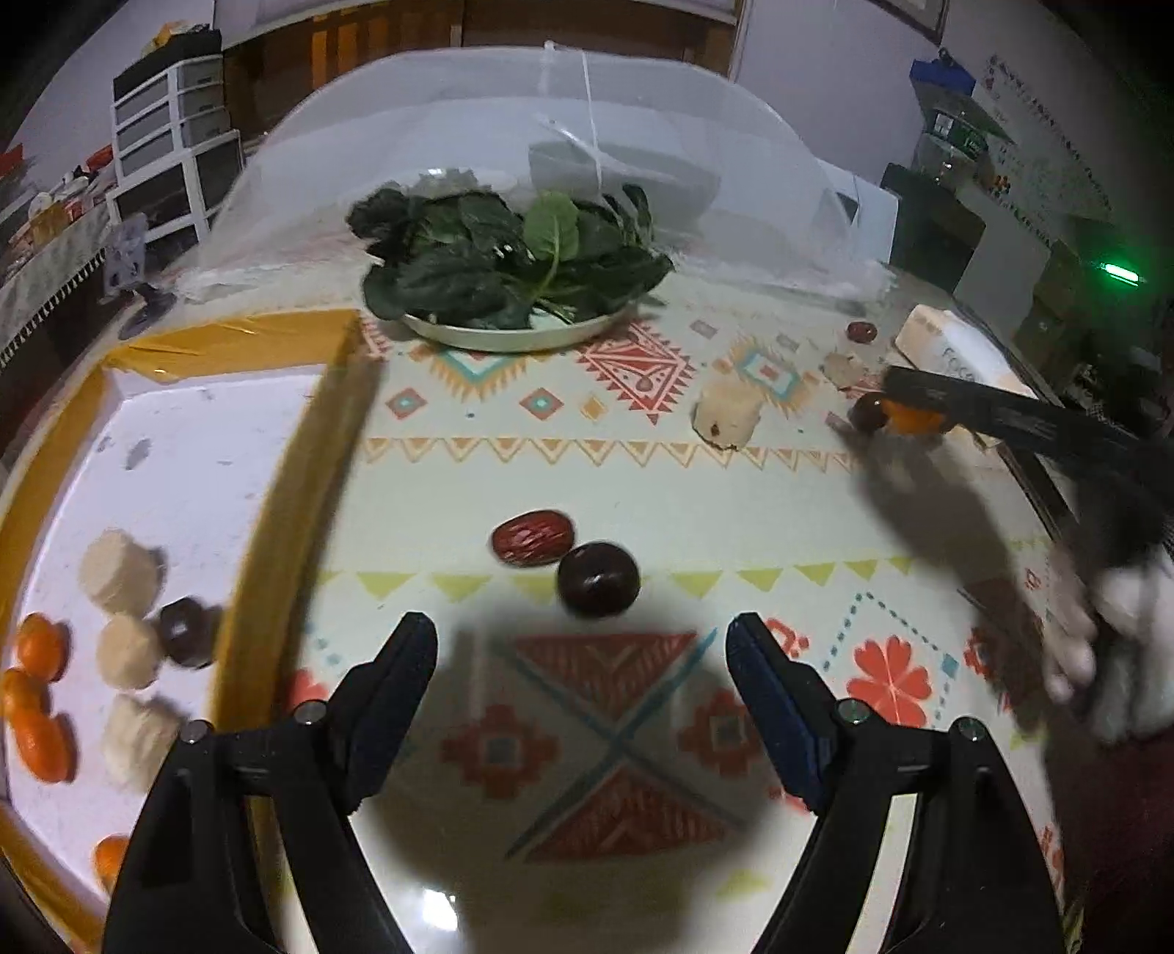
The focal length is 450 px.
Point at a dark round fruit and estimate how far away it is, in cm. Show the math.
Position in the image: (596, 577)
Endpoints: (557, 587), (638, 572)
Span in the image = sqrt((638 - 557)^2 + (587 - 572)^2) = 82 px
True span ≈ 2.8 cm
Distance from the camera = focal length * true span / span in the image = 450 * 2.8 / 82 = 15.4 cm
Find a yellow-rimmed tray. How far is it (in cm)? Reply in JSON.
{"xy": [210, 442], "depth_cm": 18.0}
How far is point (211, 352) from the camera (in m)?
0.192
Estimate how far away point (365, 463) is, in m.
0.189
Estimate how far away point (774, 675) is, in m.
0.080
